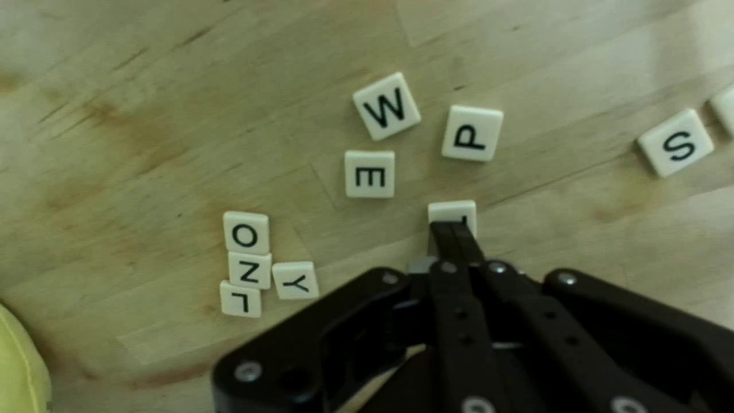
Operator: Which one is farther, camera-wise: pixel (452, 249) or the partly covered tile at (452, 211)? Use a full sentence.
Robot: Comparing the partly covered tile at (452, 211) and pixel (452, 249), the more distant object is the partly covered tile at (452, 211).
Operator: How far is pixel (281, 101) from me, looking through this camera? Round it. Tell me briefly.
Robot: In this image, the depth of pixel (281, 101) is roughly 15cm.
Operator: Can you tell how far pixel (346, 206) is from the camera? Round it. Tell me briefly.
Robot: The z-distance from the camera to pixel (346, 206) is 17cm.
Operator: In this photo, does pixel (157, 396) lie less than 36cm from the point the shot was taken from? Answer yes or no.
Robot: yes
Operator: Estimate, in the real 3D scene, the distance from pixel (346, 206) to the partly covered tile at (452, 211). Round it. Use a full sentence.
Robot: The segment joining pixel (346, 206) and the partly covered tile at (452, 211) has a length of 4cm.
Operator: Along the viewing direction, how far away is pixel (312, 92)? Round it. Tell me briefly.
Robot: Pixel (312, 92) has a depth from the camera of 15cm.
